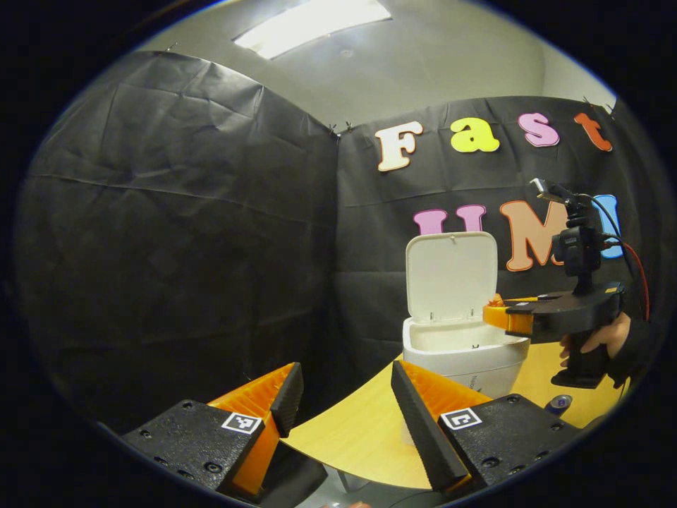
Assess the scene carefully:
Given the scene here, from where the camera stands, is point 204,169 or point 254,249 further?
point 254,249

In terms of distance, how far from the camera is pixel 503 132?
0.630 m

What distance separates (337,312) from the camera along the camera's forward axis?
1.158 m

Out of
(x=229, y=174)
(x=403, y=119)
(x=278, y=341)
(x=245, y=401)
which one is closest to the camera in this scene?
(x=245, y=401)

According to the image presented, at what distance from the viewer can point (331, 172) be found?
1086mm

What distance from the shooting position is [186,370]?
380 mm

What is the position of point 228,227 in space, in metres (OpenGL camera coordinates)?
(-0.296, 0.081, -0.543)

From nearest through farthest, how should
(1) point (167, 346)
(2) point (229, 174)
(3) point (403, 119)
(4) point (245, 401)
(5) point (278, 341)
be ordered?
(4) point (245, 401)
(1) point (167, 346)
(2) point (229, 174)
(5) point (278, 341)
(3) point (403, 119)

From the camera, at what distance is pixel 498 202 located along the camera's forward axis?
702 mm

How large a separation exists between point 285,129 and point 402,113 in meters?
0.631

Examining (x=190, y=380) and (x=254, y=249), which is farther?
(x=254, y=249)

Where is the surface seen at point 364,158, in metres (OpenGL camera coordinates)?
(0.136, 0.572, -1.072)

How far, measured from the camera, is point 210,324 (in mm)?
471

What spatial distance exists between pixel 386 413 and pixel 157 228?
0.662m

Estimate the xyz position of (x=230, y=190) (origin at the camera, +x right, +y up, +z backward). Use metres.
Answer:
(-0.302, 0.199, -0.546)

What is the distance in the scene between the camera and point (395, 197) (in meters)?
0.988

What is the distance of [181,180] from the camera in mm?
413

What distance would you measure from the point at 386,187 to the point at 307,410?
1.323m

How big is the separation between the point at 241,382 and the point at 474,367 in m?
0.603

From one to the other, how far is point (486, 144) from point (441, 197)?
36.7 centimetres

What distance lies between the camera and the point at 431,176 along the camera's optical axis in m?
0.874

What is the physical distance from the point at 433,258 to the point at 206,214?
539 mm

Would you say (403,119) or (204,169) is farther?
(403,119)
